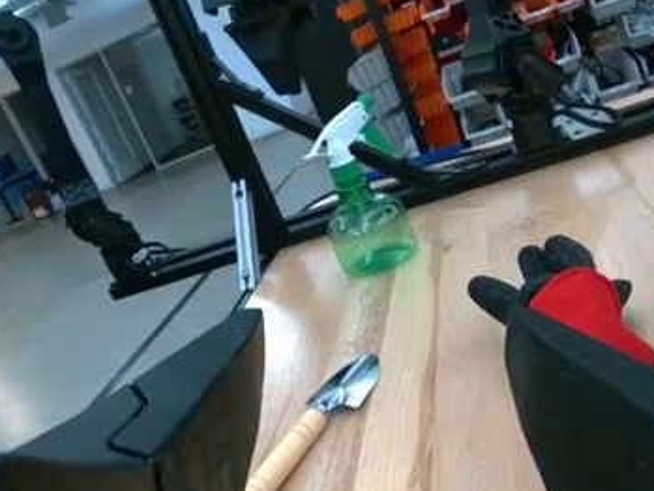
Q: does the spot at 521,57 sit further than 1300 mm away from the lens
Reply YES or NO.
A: NO.
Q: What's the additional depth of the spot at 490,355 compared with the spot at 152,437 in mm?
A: About 365 mm.
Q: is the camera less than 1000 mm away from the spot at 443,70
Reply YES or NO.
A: NO.
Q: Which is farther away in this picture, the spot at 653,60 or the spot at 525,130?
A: The spot at 653,60.
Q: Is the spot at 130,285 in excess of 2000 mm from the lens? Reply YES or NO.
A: NO.
